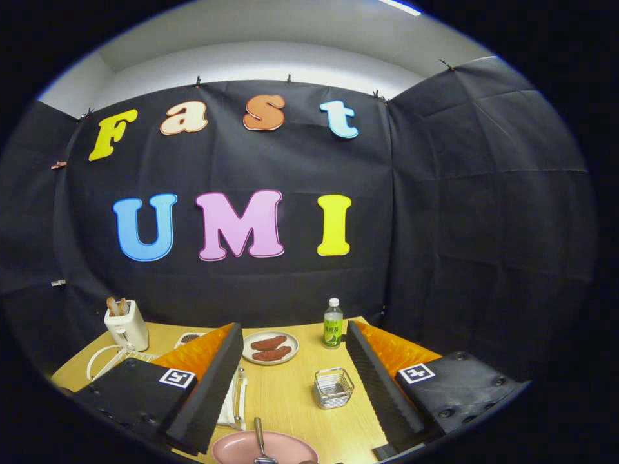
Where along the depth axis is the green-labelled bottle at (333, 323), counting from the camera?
58 cm
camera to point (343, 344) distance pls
63 cm
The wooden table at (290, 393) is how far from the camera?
39 cm
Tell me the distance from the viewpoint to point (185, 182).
72 cm
